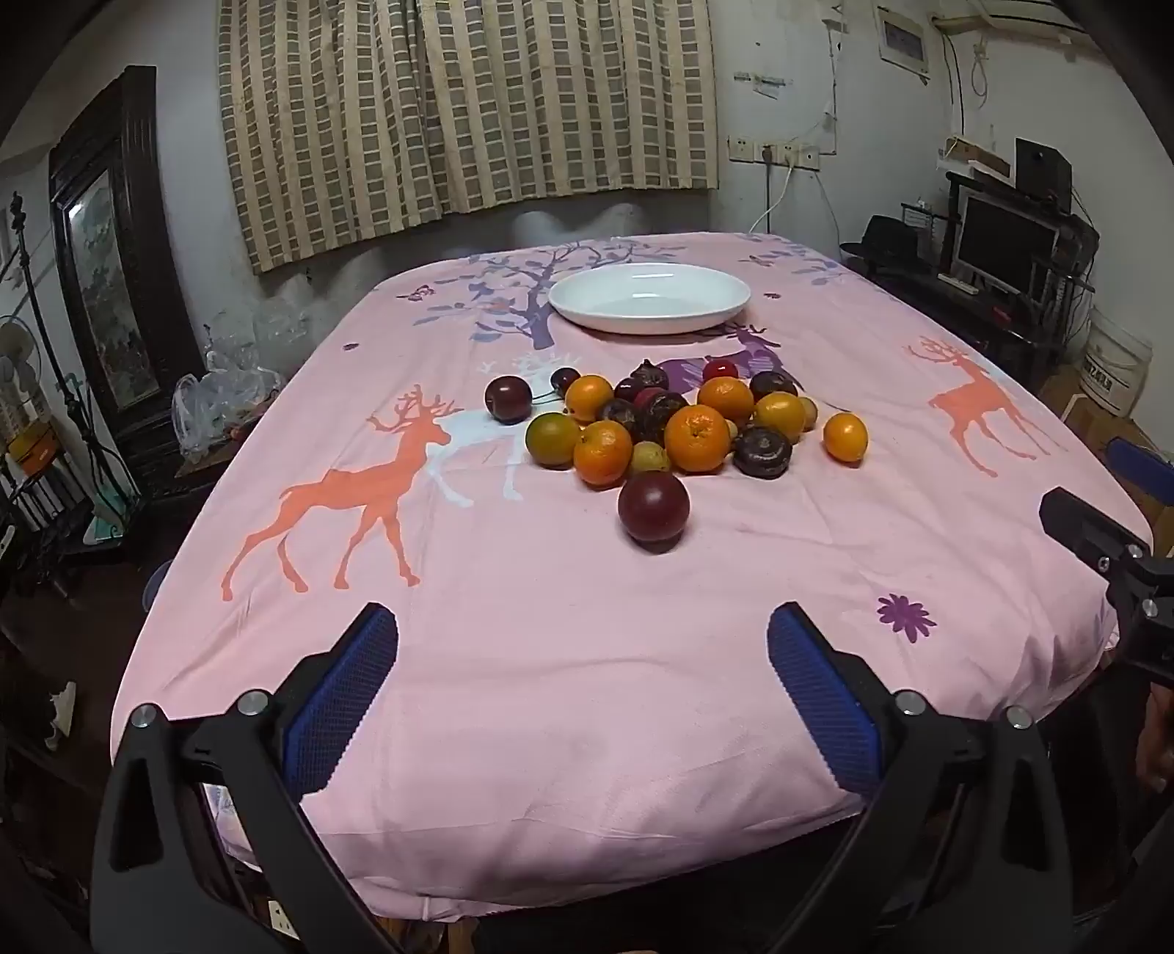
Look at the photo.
**closer to camera: the small orange fruit at <698, 432> or the white plate?
a: the white plate
b: the small orange fruit**
b

**For a two-finger grasp, how wide is the dark brown fruit at <654, 501>?
a: 2.4 in
b: 1.6 in**
b

**Check whether the width of the small orange fruit at <698, 432> is under 1 in.
a: Yes
b: No**
b

**Estimate the distance between the camera and the dark brown fruit at <654, 501>.
a: 9.7 in
b: 6.3 in**
a

